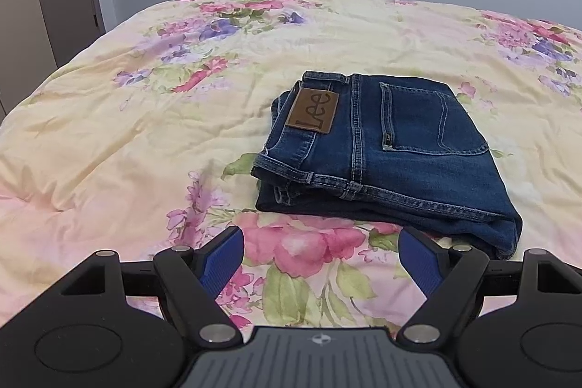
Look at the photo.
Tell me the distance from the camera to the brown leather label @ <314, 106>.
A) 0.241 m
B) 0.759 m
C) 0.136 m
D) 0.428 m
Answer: D
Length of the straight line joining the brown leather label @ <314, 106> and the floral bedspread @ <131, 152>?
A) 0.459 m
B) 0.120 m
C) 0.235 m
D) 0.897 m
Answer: C
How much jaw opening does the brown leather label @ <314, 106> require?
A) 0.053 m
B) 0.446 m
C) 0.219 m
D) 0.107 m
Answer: A
